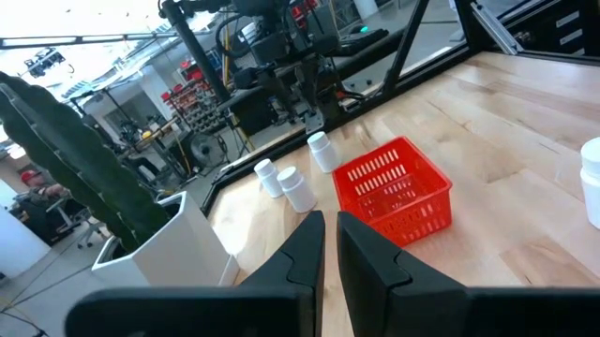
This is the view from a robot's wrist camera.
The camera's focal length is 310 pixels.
In which direction and by how much should the end effector translate sideways to align with the red basket @ x=392, y=186?
(A) left: 12cm
(B) right: 12cm
=> (B)
I want to know the distance between the gripper fingertips and the bottle @ x=294, y=185.
(A) 9cm
(B) 38cm
(C) 18cm
=> (B)
